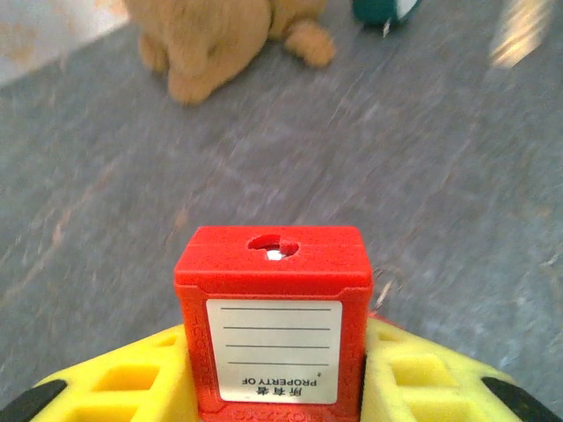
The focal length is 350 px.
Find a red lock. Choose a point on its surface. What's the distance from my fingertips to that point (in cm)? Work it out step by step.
Where the fingertips would meet: pixel (281, 339), depth ≈ 9.4 cm
Red lock: pixel (274, 298), depth ≈ 6.9 cm
Ahead = object depth − fingertip depth = 6.9 − 9.4 = -2.5 cm
Right of the fingertips ≈ -0.2 cm
Down from the fingertips ≈ -1.7 cm
Straight-line distance = √(ahead² + right² + down²) = √((-2.5)² + (-0.2)² + (-1.7)²) = 3.0 cm
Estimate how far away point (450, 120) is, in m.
0.318
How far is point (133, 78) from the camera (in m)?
0.413
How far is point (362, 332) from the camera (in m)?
0.071
